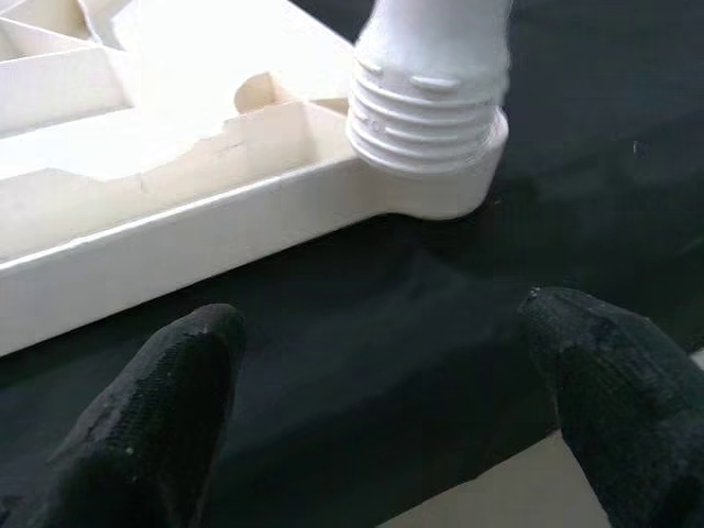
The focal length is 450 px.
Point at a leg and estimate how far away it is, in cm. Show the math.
Pixel: (430, 92)
Edges: (351, 82), (506, 88)
Span in the image = sqrt((506 - 351)**2 + (88 - 82)**2) = 155 px
True span ~ 5.4 cm
Depth = focal length * true span / span in the image = 450 * 5.4 / 155 = 15.7 cm
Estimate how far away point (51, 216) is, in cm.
17.3
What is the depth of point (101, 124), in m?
0.27
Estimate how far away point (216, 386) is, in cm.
8.0
